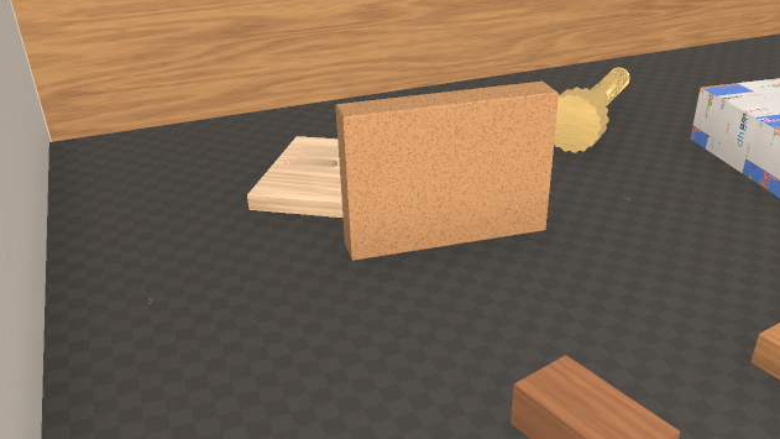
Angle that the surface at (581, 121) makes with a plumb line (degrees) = 0
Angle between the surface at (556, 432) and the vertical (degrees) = 0
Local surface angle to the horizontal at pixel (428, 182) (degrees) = 90
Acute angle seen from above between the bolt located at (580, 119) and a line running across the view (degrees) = 59
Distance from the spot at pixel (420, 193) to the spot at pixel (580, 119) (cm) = 20
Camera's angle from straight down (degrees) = 61
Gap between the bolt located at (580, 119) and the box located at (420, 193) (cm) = 11
